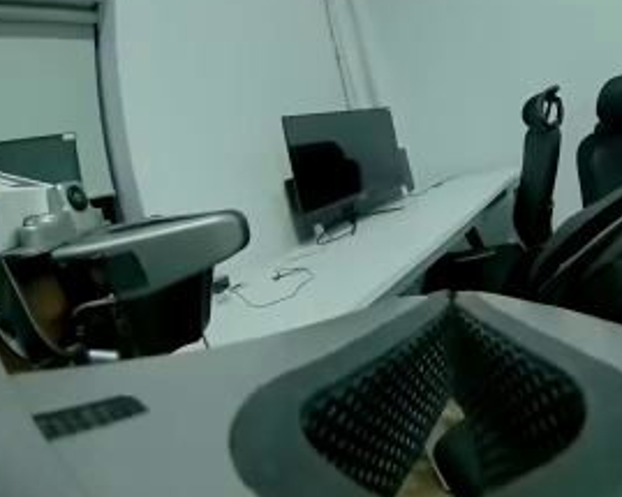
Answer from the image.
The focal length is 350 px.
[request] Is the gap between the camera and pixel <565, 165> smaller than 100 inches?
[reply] Yes.
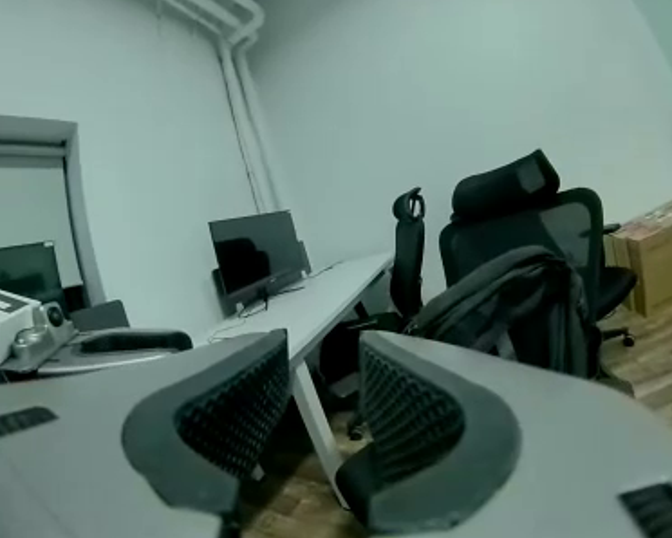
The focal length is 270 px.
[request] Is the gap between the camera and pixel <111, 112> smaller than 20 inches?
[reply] No.
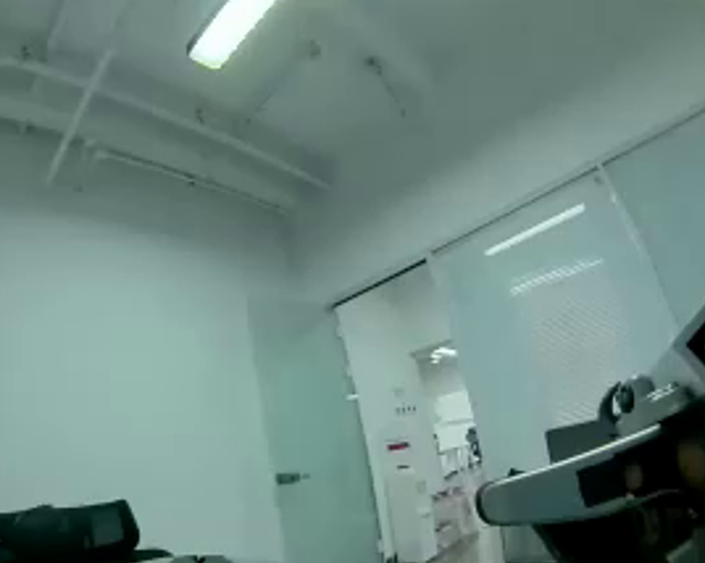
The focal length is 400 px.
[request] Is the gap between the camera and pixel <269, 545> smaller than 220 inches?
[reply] Yes.
